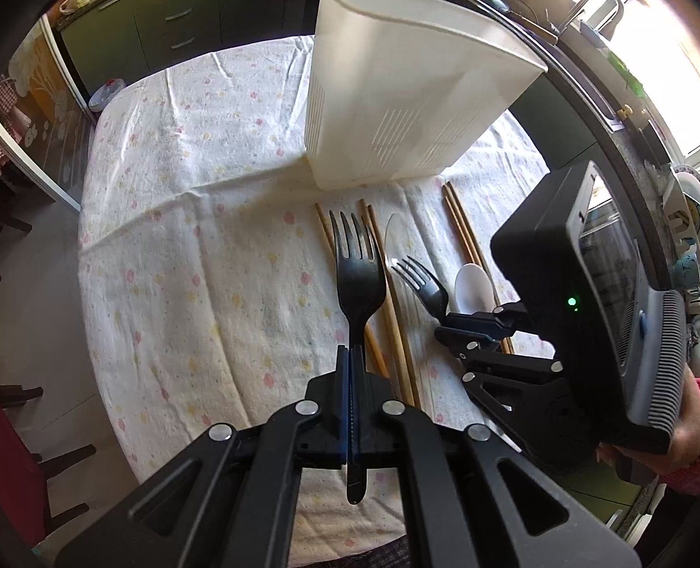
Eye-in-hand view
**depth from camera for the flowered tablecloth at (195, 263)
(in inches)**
7.3 inches

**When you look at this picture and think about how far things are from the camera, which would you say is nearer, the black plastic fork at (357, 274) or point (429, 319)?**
The black plastic fork at (357, 274)

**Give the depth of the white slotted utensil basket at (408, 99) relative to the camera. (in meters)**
0.128 meters

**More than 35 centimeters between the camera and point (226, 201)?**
No

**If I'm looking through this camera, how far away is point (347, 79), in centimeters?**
10.7 centimeters

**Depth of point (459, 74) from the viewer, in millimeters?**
110 millimeters

